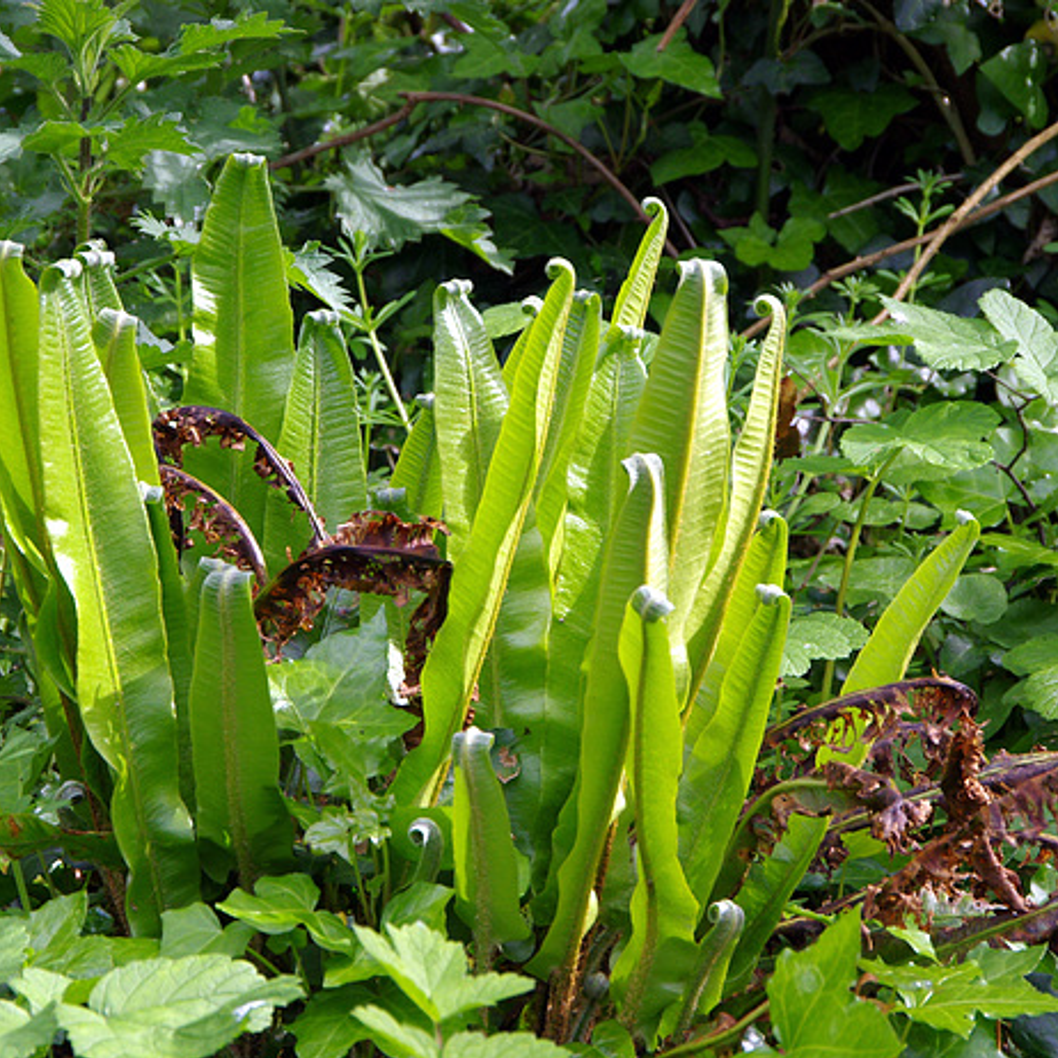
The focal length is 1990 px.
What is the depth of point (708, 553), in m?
0.872
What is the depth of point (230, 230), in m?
0.991
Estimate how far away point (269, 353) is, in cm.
99.9
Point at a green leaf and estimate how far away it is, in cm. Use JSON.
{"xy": [237, 731], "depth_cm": 84.7}
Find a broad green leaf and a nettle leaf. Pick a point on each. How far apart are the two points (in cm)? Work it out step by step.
Broad green leaf: pixel (111, 603), depth ≈ 86.0 cm
Nettle leaf: pixel (172, 1013), depth ≈ 74.1 cm
Gap in the image plane ≈ 15.4 cm
Depth gap = 86.0 − 74.1 = 11.9 cm
Straight-line distance = √(gap in the image plane² + depth gap²) = √(15.4² + 11.9²) = 19.5 cm
